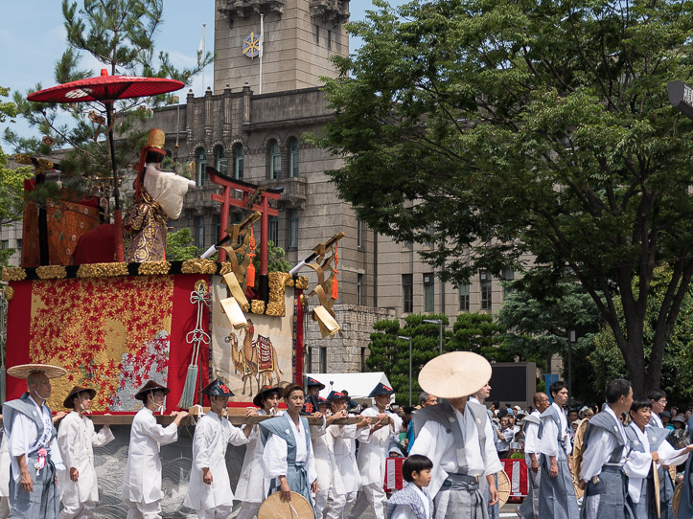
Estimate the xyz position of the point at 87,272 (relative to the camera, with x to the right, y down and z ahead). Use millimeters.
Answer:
(-3222, 160, 15361)

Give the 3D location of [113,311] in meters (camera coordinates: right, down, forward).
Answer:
(-2.86, 0.64, 15.16)

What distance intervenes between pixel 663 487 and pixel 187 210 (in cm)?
5592

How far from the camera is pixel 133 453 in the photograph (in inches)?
521

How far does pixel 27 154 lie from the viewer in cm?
1688

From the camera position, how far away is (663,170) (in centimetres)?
2124

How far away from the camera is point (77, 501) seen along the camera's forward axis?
529 inches

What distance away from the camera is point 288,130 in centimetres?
6367

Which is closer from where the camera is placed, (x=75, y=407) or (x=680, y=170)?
(x=75, y=407)

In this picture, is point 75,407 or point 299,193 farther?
point 299,193

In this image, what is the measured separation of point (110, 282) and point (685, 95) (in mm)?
7809

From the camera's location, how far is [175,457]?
1415 centimetres

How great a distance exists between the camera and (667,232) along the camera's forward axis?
24.0m

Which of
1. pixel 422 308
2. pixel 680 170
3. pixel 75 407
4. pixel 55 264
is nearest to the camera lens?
pixel 75 407

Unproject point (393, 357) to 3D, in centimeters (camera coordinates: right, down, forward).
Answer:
(227, 474, 5874)

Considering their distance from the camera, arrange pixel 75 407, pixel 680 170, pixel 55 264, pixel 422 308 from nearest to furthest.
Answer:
pixel 75 407 → pixel 55 264 → pixel 680 170 → pixel 422 308

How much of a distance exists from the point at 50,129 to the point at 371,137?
735 cm

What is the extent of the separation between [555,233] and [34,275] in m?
10.7

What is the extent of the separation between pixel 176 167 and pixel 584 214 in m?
8.91

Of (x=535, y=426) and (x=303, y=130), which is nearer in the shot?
(x=535, y=426)

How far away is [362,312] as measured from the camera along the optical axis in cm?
6119

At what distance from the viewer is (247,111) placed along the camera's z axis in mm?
64988

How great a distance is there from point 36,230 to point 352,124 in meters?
8.89
